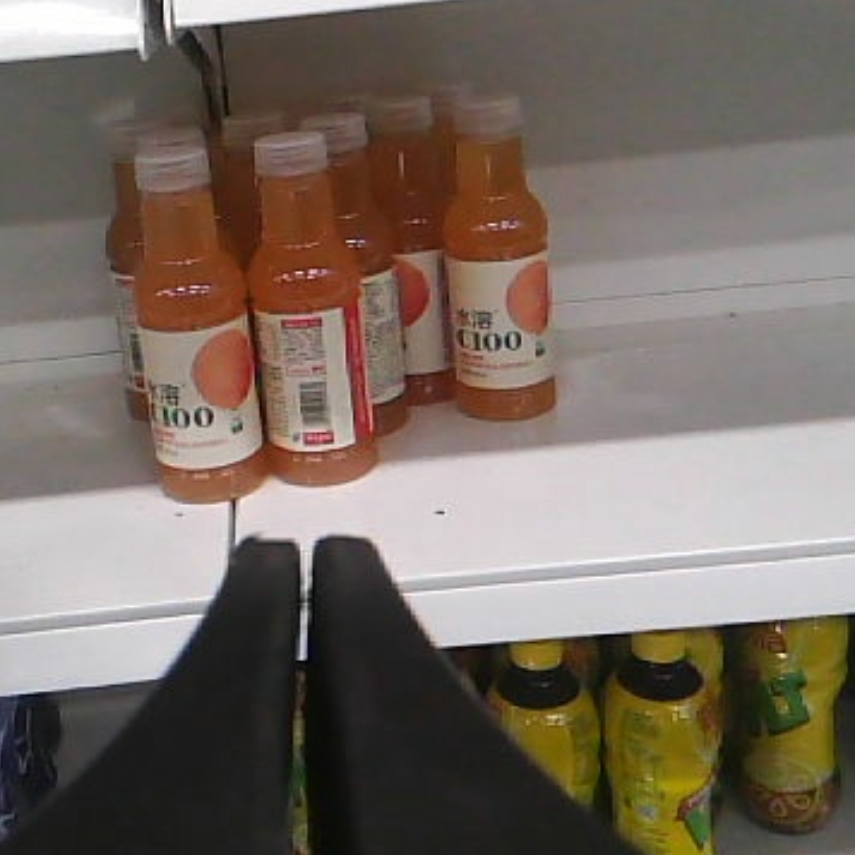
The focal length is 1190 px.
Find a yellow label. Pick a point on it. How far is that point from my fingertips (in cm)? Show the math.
Where the fingertips would meet: pixel (303, 625), depth ~ 12.0 cm
Yellow label: pixel (661, 748), depth ~ 66.8 cm
Forward = object depth - fingertip depth = 66.8 - 12.0 = 54.8 cm
Right of the fingertips ~ 20.0 cm
Down from the fingertips ~ 20.4 cm
Straight-line distance = sqrt(forward**2 + right**2 + down**2) = sqrt(54.8**2 + 20.0**2 + 20.4**2) = 61.8 cm
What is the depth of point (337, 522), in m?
0.635
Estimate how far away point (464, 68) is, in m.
0.835
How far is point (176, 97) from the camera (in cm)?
83.6
